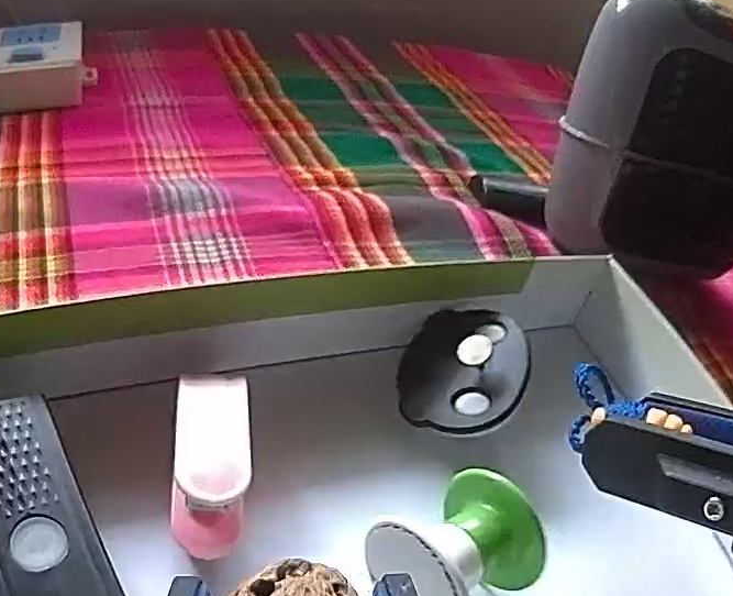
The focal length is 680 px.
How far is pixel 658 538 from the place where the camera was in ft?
0.626

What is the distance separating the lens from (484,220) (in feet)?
0.989

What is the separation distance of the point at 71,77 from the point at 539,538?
11.88 inches

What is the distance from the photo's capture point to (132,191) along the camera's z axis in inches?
10.39

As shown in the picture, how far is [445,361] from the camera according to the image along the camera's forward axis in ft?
0.670

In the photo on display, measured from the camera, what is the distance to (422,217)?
293 mm

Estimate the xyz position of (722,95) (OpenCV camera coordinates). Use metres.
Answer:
(0.148, -0.089, 0.246)

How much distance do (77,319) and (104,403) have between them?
29 mm

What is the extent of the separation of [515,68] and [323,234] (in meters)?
0.336

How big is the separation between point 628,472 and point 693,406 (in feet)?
0.101

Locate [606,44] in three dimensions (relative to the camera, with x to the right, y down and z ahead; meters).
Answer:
(0.097, -0.104, 0.249)

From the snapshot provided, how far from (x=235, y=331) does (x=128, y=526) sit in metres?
0.063

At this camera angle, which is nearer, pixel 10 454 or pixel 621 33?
pixel 10 454

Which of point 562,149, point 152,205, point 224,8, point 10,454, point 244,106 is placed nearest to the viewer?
point 10,454

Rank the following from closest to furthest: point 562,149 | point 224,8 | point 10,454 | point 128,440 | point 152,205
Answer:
point 10,454, point 128,440, point 152,205, point 562,149, point 224,8

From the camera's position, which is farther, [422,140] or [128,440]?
[422,140]

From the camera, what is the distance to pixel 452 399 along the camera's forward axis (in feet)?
0.642

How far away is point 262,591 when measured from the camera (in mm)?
103

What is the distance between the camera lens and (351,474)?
0.182 meters

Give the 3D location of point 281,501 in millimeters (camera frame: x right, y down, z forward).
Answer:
(-22, 53, 170)

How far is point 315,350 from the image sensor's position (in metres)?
0.207

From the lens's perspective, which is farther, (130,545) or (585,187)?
(585,187)

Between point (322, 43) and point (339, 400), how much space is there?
33.8cm
